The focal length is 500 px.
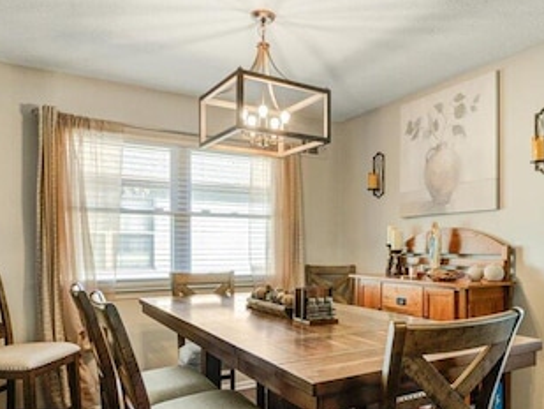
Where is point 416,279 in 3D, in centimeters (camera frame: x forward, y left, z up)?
(337, -103, -53)

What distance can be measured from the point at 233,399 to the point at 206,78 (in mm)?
2592

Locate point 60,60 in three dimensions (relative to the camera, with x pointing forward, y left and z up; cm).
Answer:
(366, 140, 95)

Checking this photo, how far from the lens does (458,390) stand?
133 cm

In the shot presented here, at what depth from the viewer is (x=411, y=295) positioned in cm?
318

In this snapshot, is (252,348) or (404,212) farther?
(404,212)

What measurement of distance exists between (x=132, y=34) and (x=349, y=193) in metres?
2.45

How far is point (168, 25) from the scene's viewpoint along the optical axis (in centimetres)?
302

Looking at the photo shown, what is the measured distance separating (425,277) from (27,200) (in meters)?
2.85

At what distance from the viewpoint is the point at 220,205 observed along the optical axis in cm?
440

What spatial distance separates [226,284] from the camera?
12.4ft

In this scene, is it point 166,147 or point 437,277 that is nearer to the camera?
point 437,277

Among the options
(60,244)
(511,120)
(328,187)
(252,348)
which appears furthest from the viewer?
(328,187)

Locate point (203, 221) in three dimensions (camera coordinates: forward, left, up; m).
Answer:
(4.32, 0.56, -0.16)

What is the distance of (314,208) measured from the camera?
482cm

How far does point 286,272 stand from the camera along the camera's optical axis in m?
4.48

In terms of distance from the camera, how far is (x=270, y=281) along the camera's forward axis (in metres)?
4.47

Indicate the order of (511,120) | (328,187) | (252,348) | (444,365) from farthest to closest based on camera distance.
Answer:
1. (328,187)
2. (511,120)
3. (252,348)
4. (444,365)

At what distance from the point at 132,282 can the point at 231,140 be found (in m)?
1.73

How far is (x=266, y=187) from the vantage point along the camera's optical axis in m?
4.54

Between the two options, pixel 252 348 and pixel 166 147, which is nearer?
pixel 252 348

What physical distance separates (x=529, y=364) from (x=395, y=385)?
0.75 metres

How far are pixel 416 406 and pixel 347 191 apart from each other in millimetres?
3153
